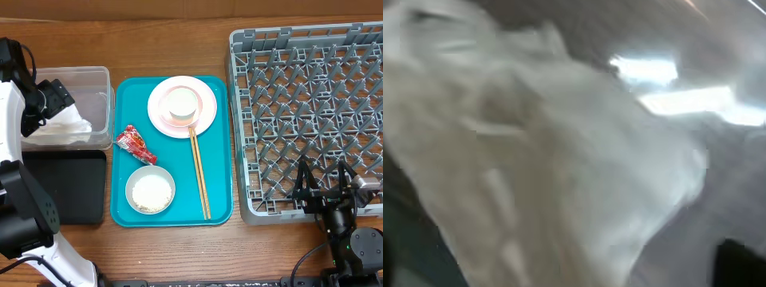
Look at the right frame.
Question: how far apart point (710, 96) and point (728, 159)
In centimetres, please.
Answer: About 3.4 cm.

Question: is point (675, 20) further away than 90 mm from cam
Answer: Yep.

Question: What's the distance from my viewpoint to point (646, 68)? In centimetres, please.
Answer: About 18.9 cm.

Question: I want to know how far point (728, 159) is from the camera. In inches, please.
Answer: About 8.0 in.

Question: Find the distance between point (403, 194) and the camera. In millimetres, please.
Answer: About 196 mm.

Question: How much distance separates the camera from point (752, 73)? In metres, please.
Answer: About 0.193 m.

